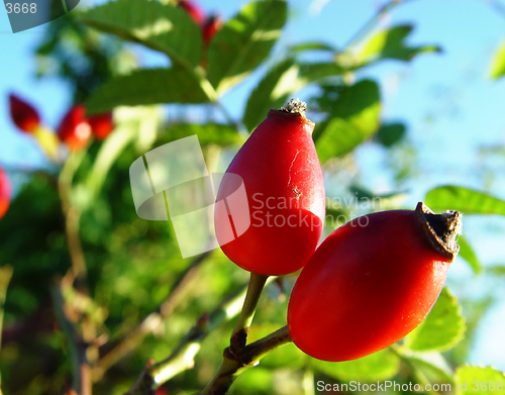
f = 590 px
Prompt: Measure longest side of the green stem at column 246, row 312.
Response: About 0.011 meters

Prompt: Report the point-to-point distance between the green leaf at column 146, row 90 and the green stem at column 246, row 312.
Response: About 0.057 meters

